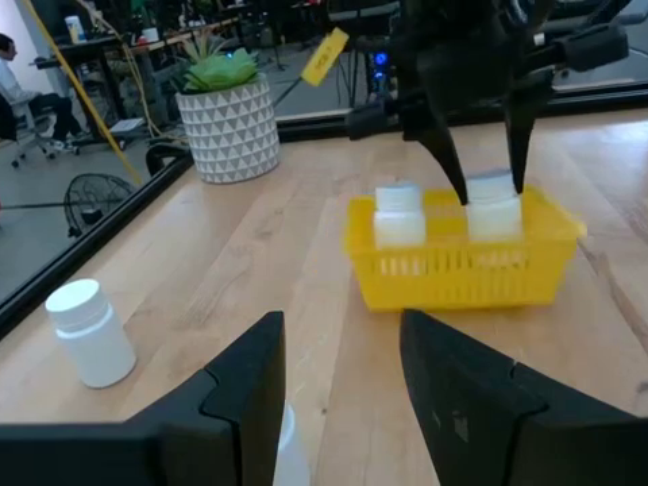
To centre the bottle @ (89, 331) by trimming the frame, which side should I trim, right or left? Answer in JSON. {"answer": "right"}
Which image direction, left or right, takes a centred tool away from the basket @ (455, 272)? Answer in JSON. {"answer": "left"}
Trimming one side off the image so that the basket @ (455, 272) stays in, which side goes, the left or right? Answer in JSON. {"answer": "left"}
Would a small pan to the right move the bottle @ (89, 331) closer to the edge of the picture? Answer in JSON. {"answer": "yes"}
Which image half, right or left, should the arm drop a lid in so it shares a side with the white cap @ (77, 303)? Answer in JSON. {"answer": "left"}
